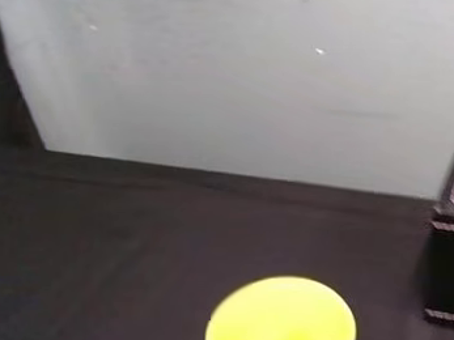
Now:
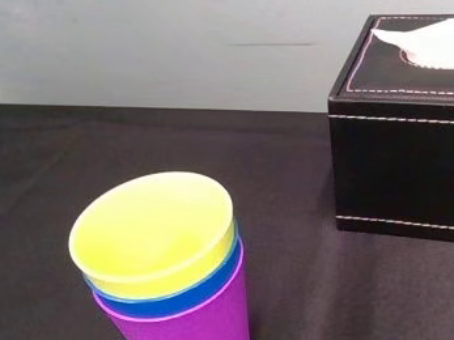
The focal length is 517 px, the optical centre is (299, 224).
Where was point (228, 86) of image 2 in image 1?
[311, 149]
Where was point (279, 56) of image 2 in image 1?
[364, 126]
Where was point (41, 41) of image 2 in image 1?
[143, 94]
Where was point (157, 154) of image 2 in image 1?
[252, 225]
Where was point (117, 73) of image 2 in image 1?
[208, 128]
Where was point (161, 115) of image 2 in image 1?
[256, 185]
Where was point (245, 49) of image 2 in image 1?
[332, 116]
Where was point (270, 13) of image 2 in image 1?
[359, 87]
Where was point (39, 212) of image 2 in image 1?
[143, 272]
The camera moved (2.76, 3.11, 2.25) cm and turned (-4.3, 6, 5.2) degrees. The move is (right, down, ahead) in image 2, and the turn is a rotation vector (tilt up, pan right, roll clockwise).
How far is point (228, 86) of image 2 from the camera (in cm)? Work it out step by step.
Same point in image 1: (311, 149)
Lens distortion: small
Without the rotation = (311, 149) rotated by (4.3, -6, -5.2) degrees = (248, 110)
Disparity in y = 110 - 86 = 24 px
Pixels from centre = 110 - 224 = -114 px
Depth = (focal length × move down - pixels from centre × move ahead) / disparity = (517 × 3.11 - (-114) × 2.25) / 24 = (1607.87 - (-256.5)) / 24 = 1864.37 / 24 = 77.7 cm
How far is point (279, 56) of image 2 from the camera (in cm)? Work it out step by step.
Same point in image 1: (364, 126)
Lens distortion: small
Without the rotation = (364, 126) rotated by (4.3, -6, -5.2) degrees = (299, 83)
Disparity in y = 83 - 56 = 27 px
Pixels from centre = 83 - 224 = -141 px
Depth = (focal length × move down - pixels from centre × move ahead) / disparity = (517 × 3.11 - (-141) × 2.25) / 27 = (1607.87 - (-317.25)) / 27 = 1925.12 / 27 = 71.3 cm
